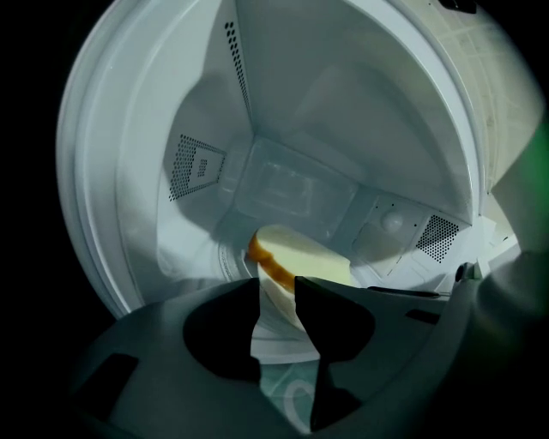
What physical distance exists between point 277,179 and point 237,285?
246mm

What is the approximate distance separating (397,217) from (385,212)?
0.029 m

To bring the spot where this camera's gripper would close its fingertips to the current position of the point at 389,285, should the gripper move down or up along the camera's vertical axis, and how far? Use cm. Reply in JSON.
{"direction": "down", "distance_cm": 5.8}

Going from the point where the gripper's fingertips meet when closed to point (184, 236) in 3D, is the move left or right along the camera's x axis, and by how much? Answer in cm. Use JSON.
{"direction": "left", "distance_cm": 10.7}

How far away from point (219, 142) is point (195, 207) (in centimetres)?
8.6

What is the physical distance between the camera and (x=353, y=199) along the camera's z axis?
11.89 inches

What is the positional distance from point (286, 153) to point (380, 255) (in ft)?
0.887

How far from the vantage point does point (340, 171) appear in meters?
0.263

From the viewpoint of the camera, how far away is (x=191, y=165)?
0.108m

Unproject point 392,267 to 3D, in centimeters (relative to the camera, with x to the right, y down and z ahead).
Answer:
(19.0, 8.1, 16.4)

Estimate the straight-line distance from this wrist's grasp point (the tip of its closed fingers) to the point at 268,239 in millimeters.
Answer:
51

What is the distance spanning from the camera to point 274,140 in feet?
0.764

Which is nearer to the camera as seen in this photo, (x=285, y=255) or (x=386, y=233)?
(x=285, y=255)

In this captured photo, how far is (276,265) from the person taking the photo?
12.9 centimetres

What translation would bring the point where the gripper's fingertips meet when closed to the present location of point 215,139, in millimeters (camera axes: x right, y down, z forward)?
(-76, -143, 16)

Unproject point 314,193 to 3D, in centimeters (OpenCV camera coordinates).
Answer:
(9.1, -5.9, 30.1)

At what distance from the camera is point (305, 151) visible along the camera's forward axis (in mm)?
237

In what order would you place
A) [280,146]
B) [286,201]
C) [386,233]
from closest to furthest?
1. [386,233]
2. [280,146]
3. [286,201]

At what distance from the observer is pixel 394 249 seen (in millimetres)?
170

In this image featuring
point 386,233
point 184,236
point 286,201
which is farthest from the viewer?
point 286,201

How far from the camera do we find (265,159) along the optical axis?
0.262 metres

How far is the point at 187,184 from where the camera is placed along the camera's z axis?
113 millimetres

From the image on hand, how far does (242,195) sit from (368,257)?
0.293 m

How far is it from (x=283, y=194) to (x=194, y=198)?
19.7 centimetres

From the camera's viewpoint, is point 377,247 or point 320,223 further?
point 320,223

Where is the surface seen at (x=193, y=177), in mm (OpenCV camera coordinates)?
(-87, -42, 121)

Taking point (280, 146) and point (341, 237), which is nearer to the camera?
point (280, 146)
